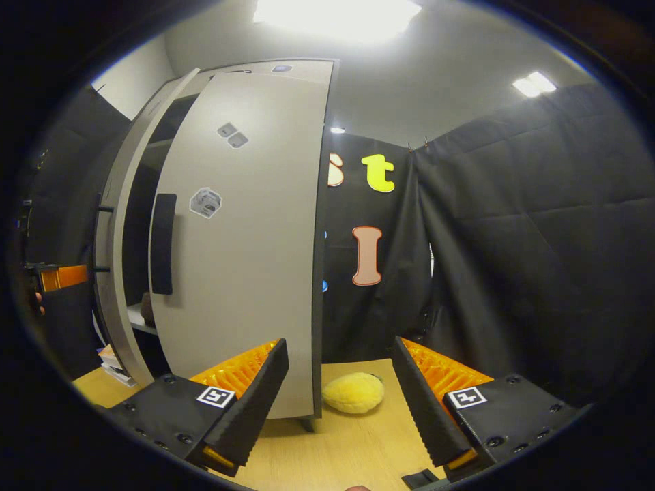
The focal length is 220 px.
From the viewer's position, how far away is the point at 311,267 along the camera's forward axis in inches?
12.05

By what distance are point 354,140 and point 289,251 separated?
1.083 m

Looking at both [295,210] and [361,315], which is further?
[361,315]

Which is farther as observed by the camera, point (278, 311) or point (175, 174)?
point (278, 311)

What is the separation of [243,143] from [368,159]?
0.972 metres

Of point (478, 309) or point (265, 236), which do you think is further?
point (478, 309)

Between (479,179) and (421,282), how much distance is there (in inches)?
24.22

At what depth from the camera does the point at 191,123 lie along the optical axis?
20.9 centimetres

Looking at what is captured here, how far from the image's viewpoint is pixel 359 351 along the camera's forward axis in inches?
37.35

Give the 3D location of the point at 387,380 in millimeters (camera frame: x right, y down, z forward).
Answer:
(230, 606, 685)

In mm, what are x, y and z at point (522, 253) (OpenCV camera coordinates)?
(652, 25, 514)

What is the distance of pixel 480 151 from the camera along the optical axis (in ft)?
2.234

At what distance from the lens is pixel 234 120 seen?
24.3 centimetres

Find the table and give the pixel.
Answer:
(341,450)

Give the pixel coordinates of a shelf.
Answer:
[137, 318]

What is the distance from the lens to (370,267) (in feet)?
3.227

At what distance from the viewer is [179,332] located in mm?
208

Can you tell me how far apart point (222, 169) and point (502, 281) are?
2.878 feet

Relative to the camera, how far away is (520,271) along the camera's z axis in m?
0.519
